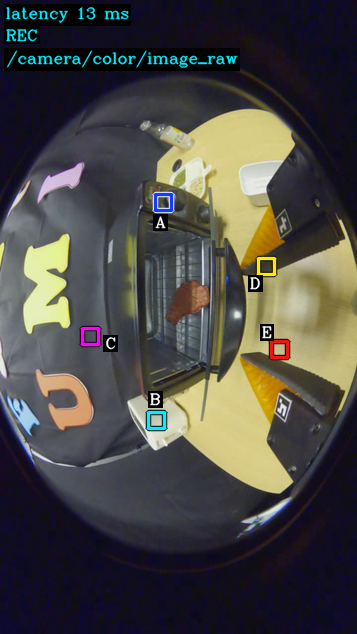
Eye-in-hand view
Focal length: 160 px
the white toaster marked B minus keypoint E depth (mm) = 205
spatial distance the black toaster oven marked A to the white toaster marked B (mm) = 555
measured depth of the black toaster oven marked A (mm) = 188
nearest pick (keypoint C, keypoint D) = keypoint D
